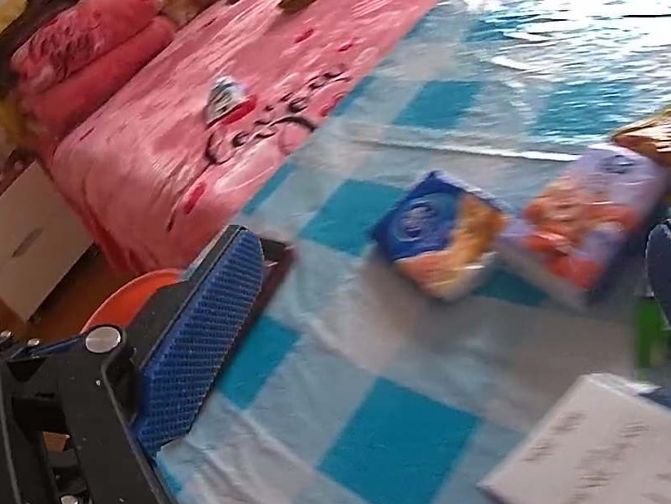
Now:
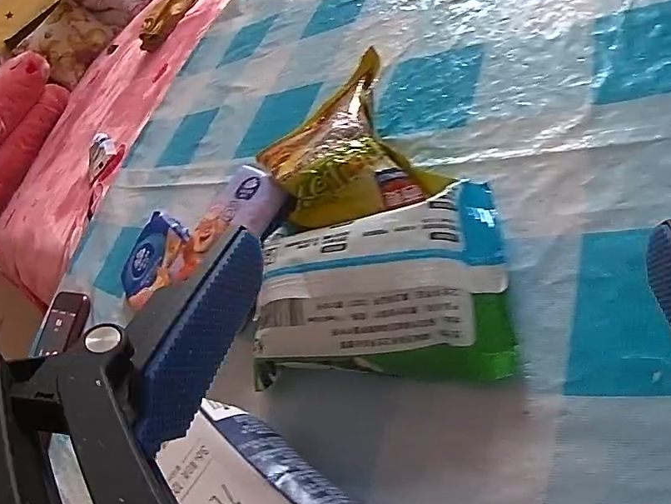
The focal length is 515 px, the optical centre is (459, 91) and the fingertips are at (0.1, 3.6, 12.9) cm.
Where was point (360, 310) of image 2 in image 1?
out of view
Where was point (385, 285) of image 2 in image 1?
out of view
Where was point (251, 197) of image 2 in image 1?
[626, 173]
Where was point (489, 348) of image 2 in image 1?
out of view
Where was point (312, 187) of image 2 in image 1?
out of view
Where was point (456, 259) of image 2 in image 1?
out of view
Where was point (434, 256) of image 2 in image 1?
out of view
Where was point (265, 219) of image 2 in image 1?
[652, 197]
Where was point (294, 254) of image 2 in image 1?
out of view
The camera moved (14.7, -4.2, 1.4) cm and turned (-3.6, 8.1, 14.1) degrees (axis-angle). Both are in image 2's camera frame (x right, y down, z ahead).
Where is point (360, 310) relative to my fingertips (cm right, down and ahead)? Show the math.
In image 1: out of view, so can't triangulate
Estimated depth: about 15.4 cm
Right of the camera: about -3.2 cm
Down from the camera: about 7.1 cm
Offset = (right, down, depth) - fingertips = (-3.2, 7.1, 15.4) - (0.1, 3.6, 12.9) = (-3.3, 3.5, 2.5) cm
Between the fingers? no
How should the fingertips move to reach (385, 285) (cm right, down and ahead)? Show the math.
In image 1: out of view, so can't triangulate
Estimated depth: about 15.6 cm
Right of the camera: about -2.4 cm
Down from the camera: about 6.2 cm
Offset = (right, down, depth) - fingertips = (-2.4, 6.2, 15.6) - (0.1, 3.6, 12.9) = (-2.5, 2.6, 2.7) cm
Between the fingers? no
